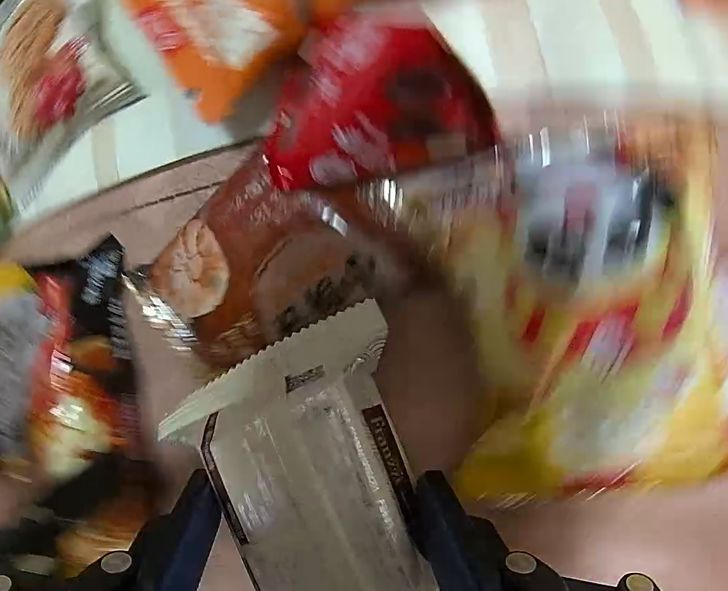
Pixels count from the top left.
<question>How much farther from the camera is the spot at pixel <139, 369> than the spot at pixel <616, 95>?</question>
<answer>I'd say 3.7 centimeters.</answer>
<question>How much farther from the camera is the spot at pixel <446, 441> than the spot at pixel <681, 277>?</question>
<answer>I'd say 3.3 centimeters.</answer>
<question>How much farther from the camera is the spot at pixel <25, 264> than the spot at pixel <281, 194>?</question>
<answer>I'd say 2.8 centimeters.</answer>
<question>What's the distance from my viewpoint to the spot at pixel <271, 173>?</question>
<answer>It's about 9.6 centimeters away.</answer>
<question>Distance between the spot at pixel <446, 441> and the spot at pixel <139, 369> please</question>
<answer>~9.6 centimeters</answer>
